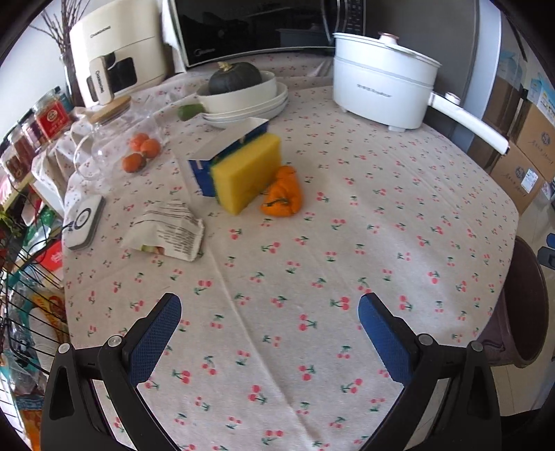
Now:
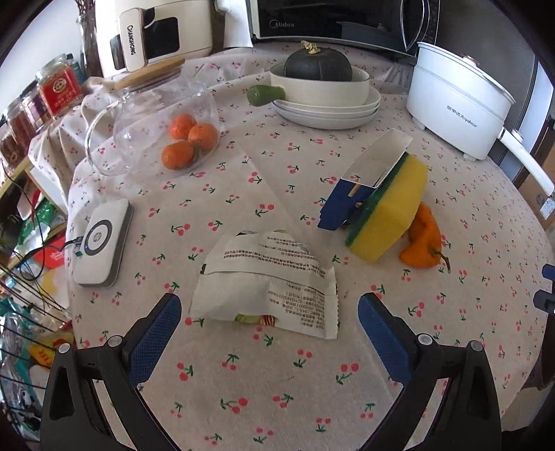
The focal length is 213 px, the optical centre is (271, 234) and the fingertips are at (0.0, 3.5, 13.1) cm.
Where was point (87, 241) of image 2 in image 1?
[76, 222]
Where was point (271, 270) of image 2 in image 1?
[160, 218]
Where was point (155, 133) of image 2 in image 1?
[124, 148]
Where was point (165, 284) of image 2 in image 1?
[116, 238]
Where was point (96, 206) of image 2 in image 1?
[82, 201]
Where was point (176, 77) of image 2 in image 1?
[128, 110]
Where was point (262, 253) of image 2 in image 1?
[158, 211]
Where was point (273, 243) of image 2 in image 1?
[168, 206]
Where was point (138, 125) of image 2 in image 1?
[111, 144]
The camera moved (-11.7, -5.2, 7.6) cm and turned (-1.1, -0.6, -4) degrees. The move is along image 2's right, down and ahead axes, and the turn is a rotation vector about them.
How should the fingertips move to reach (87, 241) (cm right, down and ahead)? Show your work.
Same point in image 1: (76, 222)
Lens distortion: too large to triangulate
Depth by eye ≈ 15.8 cm
Right of the camera ≈ -18.8 cm
Down from the camera ≈ 0.7 cm
Offset = (right, down, depth) - fingertips = (-18.8, 0.7, 15.8) - (0.0, 3.5, 13.1) = (-18.8, -2.8, 2.7) cm
Would closing now pinch that exact spot? no
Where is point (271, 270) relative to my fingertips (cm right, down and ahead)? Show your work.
Same point in image 1: (160, 218)
Lens distortion: too large to triangulate
Depth by eye ≈ 13.3 cm
Right of the camera = (x - centre x) * depth / focal length = (271 - 271) * 13.3 / 213 = 0.0 cm
Down from the camera = (y - centre y) * depth / focal length = (270 - 234) * 13.3 / 213 = 2.2 cm
Offset = (right, down, depth) - fingertips = (0.0, 2.2, 13.3) - (0.0, 3.5, 13.1) = (0.0, -1.3, 0.2) cm
Would closing now pinch that exact spot? maybe
